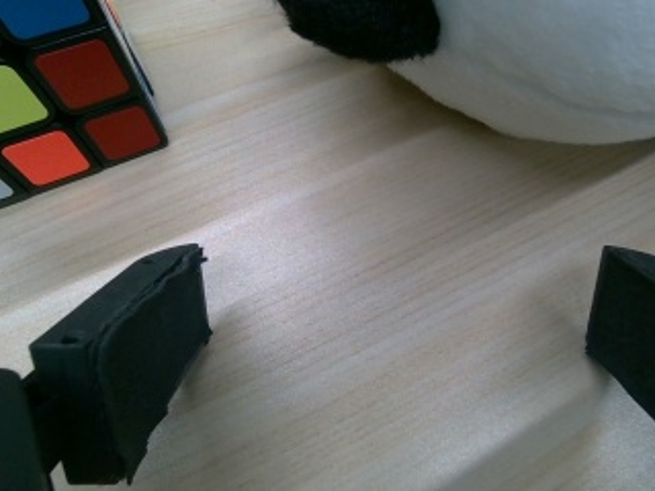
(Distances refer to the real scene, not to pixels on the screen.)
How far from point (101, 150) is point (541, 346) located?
0.119m

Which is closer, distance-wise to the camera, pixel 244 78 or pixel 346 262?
pixel 346 262

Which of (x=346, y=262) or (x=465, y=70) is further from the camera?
(x=346, y=262)

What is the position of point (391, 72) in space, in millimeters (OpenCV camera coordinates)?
(20, -54, 137)

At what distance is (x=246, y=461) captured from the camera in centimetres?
9.0

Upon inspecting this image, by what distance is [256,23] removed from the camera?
152 millimetres

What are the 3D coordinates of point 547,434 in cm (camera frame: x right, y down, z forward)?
(4.5, 3.9, 8.8)

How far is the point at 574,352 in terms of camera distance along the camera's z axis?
9.5cm

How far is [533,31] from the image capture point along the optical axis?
0.069 metres

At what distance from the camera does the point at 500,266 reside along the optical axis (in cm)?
10.5

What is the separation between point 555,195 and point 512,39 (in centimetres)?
5.5

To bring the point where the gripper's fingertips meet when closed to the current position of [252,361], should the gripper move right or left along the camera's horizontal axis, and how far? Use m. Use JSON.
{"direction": "left", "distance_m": 0.034}

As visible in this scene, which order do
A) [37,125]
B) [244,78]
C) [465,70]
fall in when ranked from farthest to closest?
[244,78]
[37,125]
[465,70]

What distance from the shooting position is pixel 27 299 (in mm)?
110

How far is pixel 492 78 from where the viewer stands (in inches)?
3.24

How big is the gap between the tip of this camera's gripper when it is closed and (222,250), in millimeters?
44

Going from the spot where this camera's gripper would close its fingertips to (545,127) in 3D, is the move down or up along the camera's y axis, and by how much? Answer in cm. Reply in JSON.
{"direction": "up", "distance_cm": 3.2}

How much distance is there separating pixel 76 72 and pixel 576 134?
0.106 metres

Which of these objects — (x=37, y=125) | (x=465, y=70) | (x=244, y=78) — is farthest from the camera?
(x=244, y=78)

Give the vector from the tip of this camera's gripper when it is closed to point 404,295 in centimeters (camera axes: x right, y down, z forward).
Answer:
(0.1, 0.4, -0.9)

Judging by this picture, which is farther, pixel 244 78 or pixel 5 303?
pixel 244 78

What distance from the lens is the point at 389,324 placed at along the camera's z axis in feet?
0.331

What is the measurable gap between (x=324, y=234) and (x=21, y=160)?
7.5 centimetres

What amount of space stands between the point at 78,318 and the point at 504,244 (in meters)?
0.091

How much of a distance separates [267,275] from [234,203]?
0.023 meters

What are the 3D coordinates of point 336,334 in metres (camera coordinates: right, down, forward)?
(0.002, 0.020, 0.101)

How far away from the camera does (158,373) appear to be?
73 millimetres
